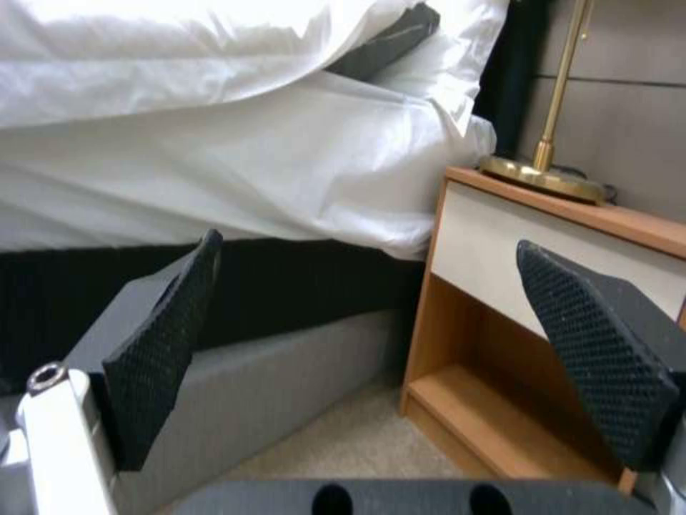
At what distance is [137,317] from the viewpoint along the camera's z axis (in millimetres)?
81

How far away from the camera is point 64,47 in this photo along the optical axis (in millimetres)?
290

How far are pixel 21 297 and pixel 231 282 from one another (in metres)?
0.231

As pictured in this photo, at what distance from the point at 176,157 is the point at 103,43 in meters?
0.111

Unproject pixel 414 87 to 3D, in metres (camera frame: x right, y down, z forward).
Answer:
(0.148, -0.265, 0.739)

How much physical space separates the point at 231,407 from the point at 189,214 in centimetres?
24.8

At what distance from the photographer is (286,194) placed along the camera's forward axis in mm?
525

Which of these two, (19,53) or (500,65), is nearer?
(19,53)

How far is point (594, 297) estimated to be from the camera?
0.087 meters

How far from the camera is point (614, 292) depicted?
0.089 metres

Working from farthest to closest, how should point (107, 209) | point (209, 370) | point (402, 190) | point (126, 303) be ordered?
point (402, 190), point (209, 370), point (107, 209), point (126, 303)

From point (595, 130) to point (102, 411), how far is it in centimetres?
94.4

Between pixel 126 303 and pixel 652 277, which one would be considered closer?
pixel 126 303

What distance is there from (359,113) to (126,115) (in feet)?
1.156

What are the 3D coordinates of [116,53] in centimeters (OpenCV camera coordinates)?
(-21.2, -14.1, 32.4)

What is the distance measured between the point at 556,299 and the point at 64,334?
487 mm

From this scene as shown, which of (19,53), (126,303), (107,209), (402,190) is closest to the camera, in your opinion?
(126,303)

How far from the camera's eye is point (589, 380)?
9.0 cm

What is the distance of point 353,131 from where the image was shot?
23.17 inches

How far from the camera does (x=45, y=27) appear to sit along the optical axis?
277 mm

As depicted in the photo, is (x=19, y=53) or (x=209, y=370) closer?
(x=19, y=53)

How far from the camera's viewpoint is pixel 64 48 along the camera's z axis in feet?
0.954

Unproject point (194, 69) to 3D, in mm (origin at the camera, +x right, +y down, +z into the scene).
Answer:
(-164, -152, 381)
